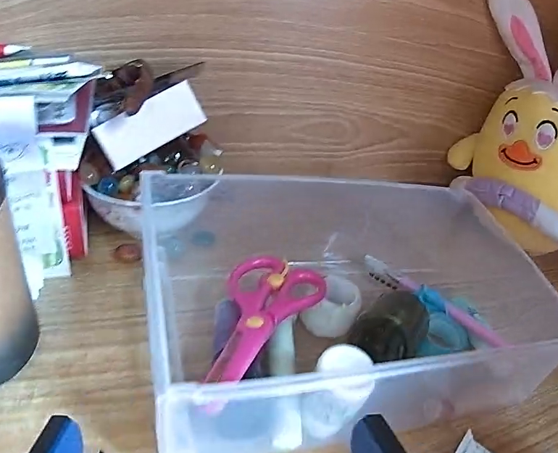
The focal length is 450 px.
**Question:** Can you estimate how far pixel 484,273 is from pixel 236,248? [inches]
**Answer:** They're about 7.6 in apart.

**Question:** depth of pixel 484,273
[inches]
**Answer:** Pixel 484,273 sits about 12.7 in away.

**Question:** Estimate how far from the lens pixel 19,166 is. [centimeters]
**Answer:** Maybe 22.4 cm.

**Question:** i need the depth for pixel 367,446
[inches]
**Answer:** Somewhere near 3.7 in.

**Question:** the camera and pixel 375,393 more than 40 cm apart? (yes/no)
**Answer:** No

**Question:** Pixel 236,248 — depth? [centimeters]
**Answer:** Depth: 32.1 cm.

